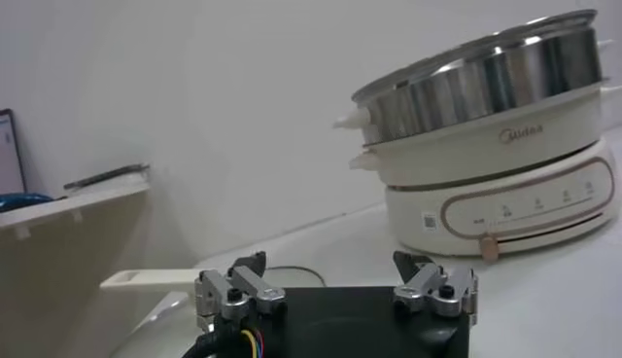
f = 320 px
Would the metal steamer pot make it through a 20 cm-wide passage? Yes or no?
Yes.
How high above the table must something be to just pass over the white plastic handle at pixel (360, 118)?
Approximately 20.3 cm.
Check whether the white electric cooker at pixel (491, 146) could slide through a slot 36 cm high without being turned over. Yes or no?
Yes.
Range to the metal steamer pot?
Approximately 29.8 cm.
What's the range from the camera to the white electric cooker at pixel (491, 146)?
Approximately 31.3 cm.
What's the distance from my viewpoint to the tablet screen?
Approximately 78.7 cm.
